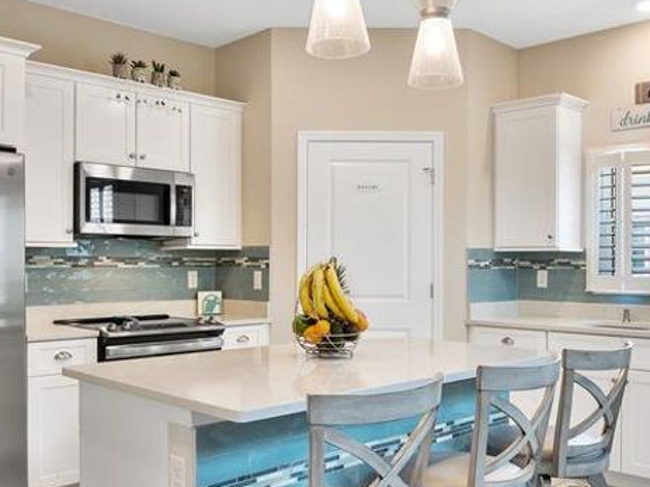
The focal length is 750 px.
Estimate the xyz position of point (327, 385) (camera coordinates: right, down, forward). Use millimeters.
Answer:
(9, 412, 2180)

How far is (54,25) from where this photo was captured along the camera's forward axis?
4519mm

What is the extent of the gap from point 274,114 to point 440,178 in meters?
1.15

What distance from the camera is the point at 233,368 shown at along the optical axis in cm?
249

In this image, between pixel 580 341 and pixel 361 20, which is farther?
pixel 580 341

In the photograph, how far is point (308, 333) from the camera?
8.66ft

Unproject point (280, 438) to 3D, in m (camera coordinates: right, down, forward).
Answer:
(-0.14, 0.60, 2.31)

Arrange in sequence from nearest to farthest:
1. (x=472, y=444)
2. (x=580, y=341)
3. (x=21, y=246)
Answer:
(x=472, y=444)
(x=21, y=246)
(x=580, y=341)

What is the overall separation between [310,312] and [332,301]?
8 centimetres

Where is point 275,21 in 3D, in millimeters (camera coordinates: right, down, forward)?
(-309, -1398, 4798)

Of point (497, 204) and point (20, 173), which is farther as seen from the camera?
point (497, 204)

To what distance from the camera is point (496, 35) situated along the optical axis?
16.6 feet

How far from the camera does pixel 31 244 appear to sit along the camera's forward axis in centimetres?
409

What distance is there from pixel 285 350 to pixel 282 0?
7.62 feet

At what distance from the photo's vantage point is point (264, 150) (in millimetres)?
4951

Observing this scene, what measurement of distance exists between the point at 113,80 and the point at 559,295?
125 inches

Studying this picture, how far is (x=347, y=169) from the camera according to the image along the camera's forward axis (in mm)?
4888

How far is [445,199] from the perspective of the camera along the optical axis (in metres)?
4.88

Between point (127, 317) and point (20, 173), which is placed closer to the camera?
point (20, 173)

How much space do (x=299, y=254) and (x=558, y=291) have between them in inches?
70.1

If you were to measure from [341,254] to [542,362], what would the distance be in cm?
272

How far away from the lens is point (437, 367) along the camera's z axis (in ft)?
8.32

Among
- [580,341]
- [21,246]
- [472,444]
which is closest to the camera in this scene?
[472,444]
